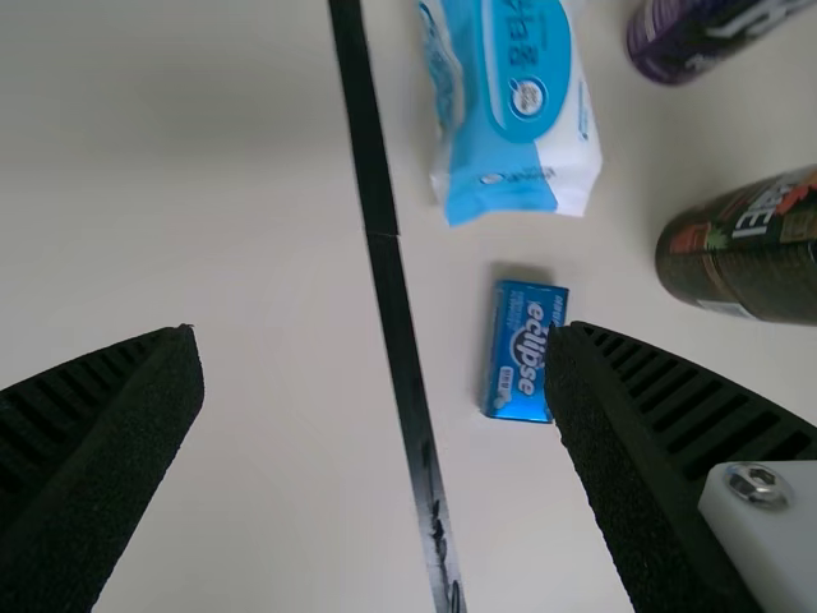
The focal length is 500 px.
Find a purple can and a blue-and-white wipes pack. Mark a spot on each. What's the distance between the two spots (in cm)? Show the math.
Purple can: pixel (679, 38), depth ≈ 26.3 cm
Blue-and-white wipes pack: pixel (517, 150), depth ≈ 24.4 cm
Gap across the image ≈ 11.2 cm
Depth gap = 26.3 - 24.4 = 1.9 cm
Distance = sqrt(gap across the image^2 + depth gap^2) = sqrt(11.2^2 + 1.9^2) = 11.4 cm
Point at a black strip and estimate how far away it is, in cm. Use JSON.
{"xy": [438, 533], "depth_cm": 29.6}
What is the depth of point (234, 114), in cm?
27.7
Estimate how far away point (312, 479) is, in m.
0.287
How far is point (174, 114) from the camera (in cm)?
27.3
